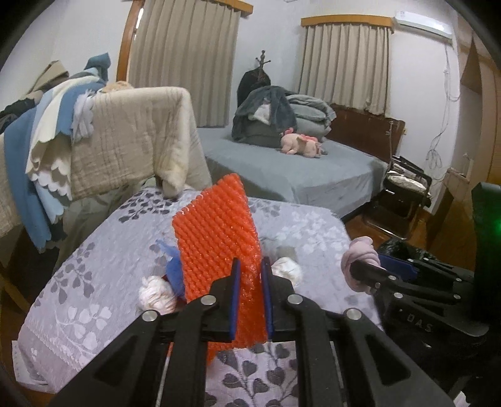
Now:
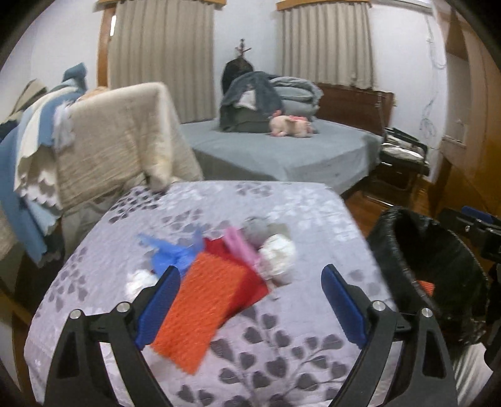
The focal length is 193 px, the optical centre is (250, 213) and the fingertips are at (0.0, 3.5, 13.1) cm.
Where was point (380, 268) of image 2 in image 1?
[374, 296]
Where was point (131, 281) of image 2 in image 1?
[146, 286]
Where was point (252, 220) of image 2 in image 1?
[263, 240]
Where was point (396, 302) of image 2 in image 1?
[384, 327]
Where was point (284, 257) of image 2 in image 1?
[291, 279]
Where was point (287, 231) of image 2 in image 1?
[294, 254]
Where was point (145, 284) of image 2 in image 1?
[160, 291]
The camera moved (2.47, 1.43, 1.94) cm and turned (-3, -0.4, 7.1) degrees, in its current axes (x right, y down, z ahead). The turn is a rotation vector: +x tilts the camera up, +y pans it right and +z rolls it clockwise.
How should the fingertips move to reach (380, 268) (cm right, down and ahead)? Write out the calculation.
Same point in image 1: (374, 296)
Lens distortion: too large to triangulate
Estimated depth ≈ 24.0 cm
Right of the camera ≈ 20.3 cm
Down from the camera ≈ 8.6 cm
Offset = (right, down, depth) − fingertips = (20.3, 8.6, 24.0) − (0.0, 3.5, 13.1) = (20.3, 5.1, 10.9) cm
Between the fingers? no
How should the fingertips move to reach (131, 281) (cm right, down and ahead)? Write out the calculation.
Same point in image 1: (146, 286)
Lens distortion: too large to triangulate
Estimated depth ≈ 18.1 cm
Right of the camera ≈ -13.6 cm
Down from the camera ≈ 7.9 cm
Offset = (right, down, depth) − fingertips = (-13.6, 7.9, 18.1) − (0.0, 3.5, 13.1) = (-13.6, 4.4, 5.0) cm
Between the fingers? no
